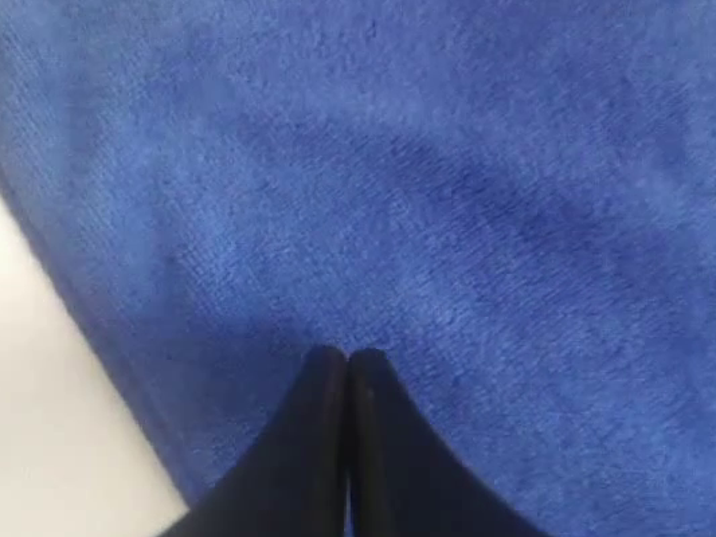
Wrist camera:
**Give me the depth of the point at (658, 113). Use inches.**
Maybe 5.4in.

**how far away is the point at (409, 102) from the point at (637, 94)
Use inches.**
~1.9in

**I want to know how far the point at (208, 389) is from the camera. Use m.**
Somewhere near 0.133m.

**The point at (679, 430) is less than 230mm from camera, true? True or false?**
True

